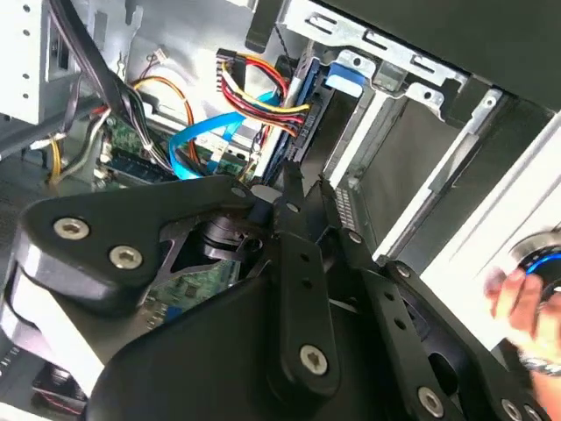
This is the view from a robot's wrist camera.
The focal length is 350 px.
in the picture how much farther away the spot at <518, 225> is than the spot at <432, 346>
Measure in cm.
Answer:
26.6
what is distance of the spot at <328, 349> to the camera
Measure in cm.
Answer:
6.6
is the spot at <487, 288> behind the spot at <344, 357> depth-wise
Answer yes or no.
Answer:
Yes
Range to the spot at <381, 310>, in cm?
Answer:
8.5
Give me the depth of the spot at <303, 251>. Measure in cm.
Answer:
9.4
